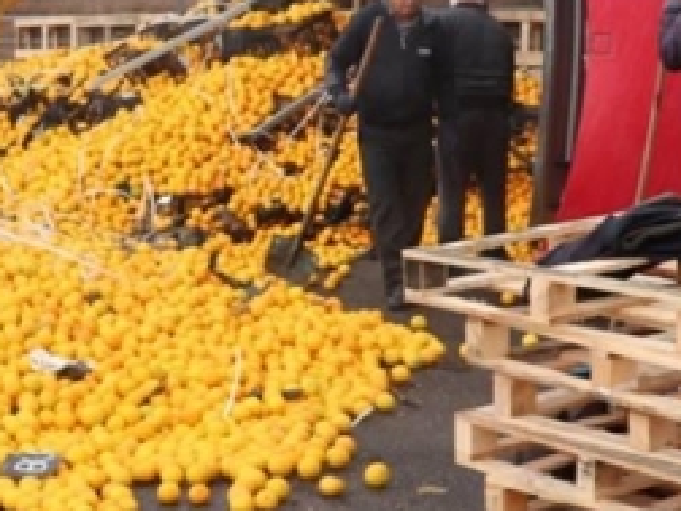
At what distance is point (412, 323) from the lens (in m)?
9.39

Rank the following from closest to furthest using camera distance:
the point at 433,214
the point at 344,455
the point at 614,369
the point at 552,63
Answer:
the point at 614,369, the point at 344,455, the point at 552,63, the point at 433,214

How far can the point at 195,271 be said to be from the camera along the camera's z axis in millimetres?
9845

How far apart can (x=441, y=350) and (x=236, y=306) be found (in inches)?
48.5

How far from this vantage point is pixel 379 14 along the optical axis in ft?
31.9

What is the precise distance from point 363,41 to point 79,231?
7.35ft

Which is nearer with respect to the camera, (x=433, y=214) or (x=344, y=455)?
(x=344, y=455)

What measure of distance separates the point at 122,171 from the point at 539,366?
21.3ft

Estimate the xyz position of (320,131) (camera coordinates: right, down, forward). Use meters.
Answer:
(-0.14, -0.85, 11.60)

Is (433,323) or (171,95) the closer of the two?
(433,323)

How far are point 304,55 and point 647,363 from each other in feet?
25.7

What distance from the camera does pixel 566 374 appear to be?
545cm

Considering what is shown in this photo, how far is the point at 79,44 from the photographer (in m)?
17.2

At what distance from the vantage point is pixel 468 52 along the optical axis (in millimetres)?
9701

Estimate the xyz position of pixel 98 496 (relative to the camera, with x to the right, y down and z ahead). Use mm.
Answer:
(-972, 965, 6776)

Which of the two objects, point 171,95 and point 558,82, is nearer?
point 558,82

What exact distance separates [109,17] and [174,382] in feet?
30.1

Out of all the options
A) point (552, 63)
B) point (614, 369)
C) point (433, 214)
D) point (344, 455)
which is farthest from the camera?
point (433, 214)

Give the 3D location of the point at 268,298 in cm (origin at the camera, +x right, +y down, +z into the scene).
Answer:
(-40, 24, 946)

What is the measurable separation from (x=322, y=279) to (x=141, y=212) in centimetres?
155

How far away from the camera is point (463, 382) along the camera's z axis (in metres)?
8.59

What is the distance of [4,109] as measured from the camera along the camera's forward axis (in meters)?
13.1

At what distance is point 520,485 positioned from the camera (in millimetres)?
5645
